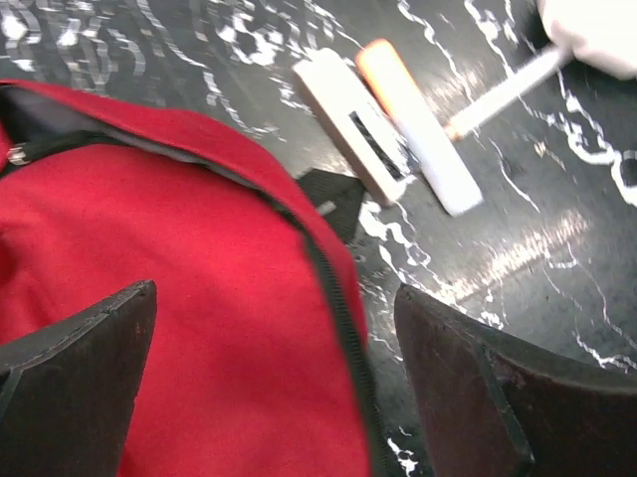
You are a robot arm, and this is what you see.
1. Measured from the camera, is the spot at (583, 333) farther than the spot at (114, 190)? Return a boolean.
true
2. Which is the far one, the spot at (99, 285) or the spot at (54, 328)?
the spot at (99, 285)
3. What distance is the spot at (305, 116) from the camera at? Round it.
approx. 29 cm
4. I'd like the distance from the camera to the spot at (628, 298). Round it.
approx. 28 cm
